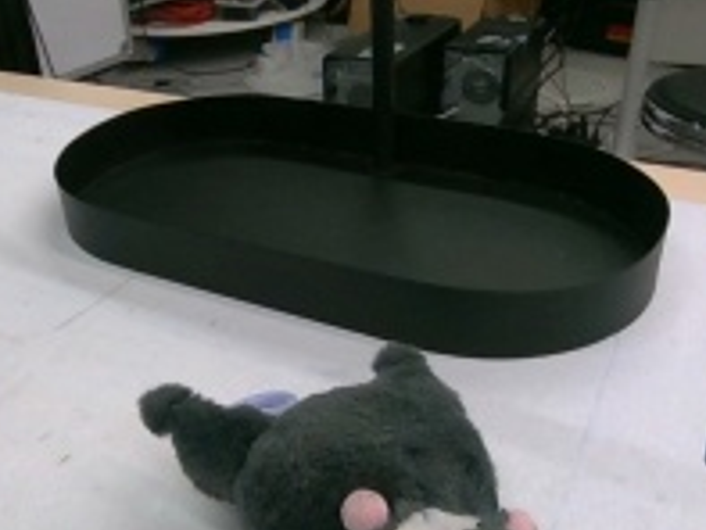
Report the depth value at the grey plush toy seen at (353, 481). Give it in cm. Roughly 17.1 cm.
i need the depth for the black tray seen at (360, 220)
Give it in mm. The black tray seen at (360, 220) sits about 393 mm away.
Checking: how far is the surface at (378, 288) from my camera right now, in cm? Roughly 29.7 cm.
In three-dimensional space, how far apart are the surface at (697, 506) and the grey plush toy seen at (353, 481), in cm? That's roughly 12.1 cm.
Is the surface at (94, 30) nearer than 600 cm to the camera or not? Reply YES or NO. YES
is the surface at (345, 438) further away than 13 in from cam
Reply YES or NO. NO
